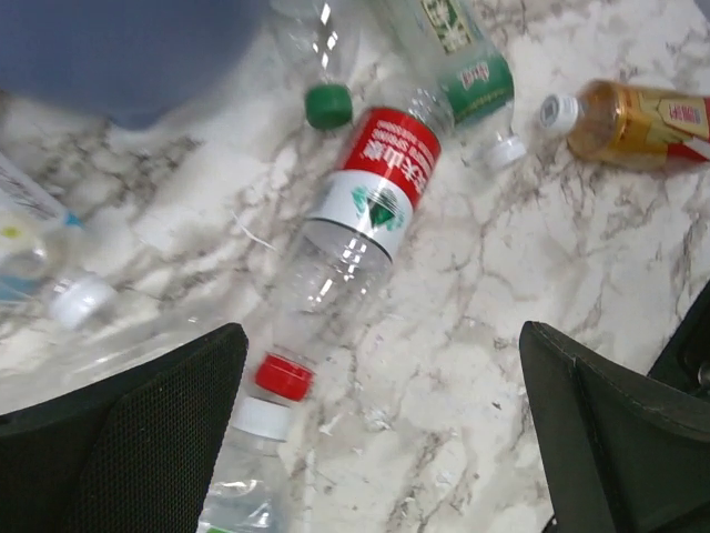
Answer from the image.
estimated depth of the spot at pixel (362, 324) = 342 mm
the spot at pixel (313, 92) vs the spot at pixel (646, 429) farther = The spot at pixel (313, 92)
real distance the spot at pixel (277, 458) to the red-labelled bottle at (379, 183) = 181 mm
